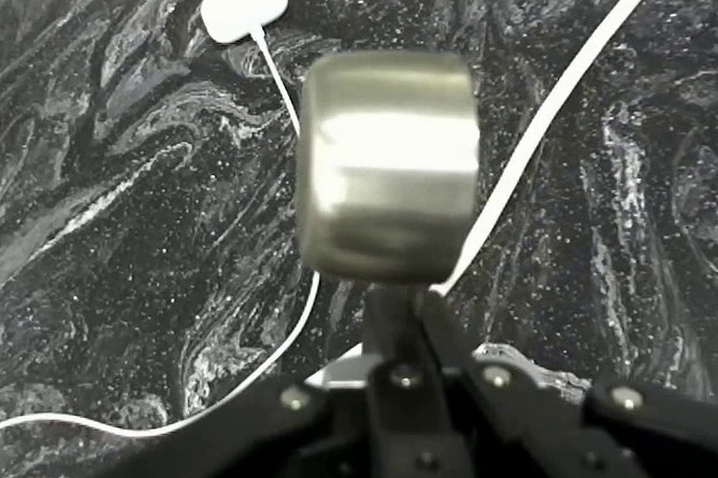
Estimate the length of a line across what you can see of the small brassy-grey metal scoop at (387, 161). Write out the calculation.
Physical span ≈ 4.1 cm
Edges: (382, 282), (392, 51)
Span in pixels = √((392 − 382)² + (282 − 51)²) = 231 px
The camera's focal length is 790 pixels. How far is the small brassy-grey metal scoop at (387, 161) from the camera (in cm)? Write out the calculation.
Depth = focal length × physical span / span in pixels = 790 × 4.1 / 231 = 14.0 cm
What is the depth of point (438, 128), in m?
0.130
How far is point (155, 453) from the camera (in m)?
0.106
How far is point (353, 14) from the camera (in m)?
0.524
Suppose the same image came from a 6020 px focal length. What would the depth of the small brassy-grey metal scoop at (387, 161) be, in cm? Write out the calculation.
Depth = focal length × physical span / span in pixels = 6020 × 4.1 / 231 = 106.8 cm
